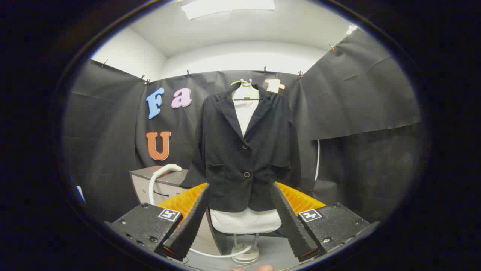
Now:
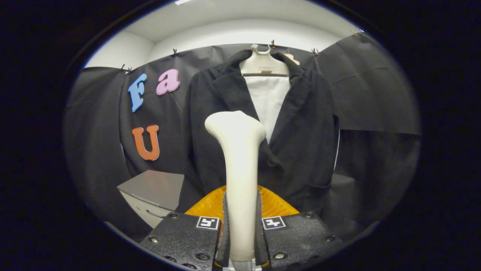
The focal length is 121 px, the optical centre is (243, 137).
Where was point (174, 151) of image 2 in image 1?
[183, 156]
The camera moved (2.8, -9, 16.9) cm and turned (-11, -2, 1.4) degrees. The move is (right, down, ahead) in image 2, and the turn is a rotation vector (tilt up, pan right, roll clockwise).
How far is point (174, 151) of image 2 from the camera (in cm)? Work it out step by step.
Match in image 1: (183, 156)
Lens distortion: too large to triangulate
Estimated depth ≈ 69.5 cm
